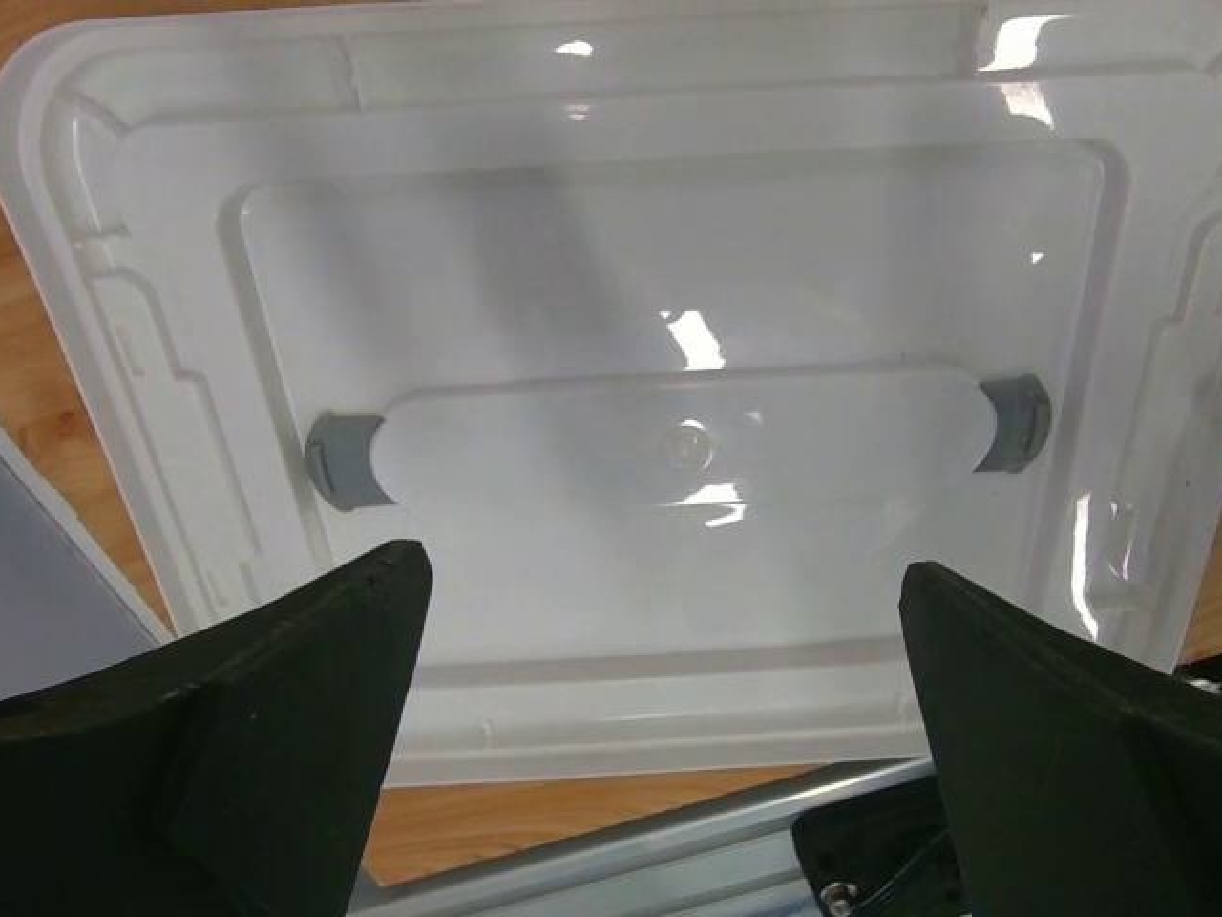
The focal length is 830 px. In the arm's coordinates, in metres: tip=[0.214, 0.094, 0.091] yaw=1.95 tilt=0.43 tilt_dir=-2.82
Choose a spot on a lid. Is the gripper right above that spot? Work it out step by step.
Lid: at (709, 306)
Going straight down, the gripper lands at: (660, 407)
Gap right in the image ≈ 0.013 m
Gap up in the image ≈ 0.027 m
Image right, in the arm's axes = (cos(yaw), sin(yaw)) = (cos(1.95), sin(1.95)) = (-0.370, 0.929)
Image up, in the arm's axes = (-sin(yaw), cos(yaw)) = (-0.929, -0.370)
Move = gap right × image right + gap up × image up = 0.013 × (-0.370, 0.929) + 0.027 × (-0.929, -0.370) = (-0.030, 0.002) m
Goal = tip + move = (0.214, 0.094) + (-0.030, 0.002) = (0.184, 0.096) m
Distance to move = √((-0.030)² + 0.002²) = 0.030 m
Lined up (within 0.02 m)? 0.030 ≥ 0.02, so no
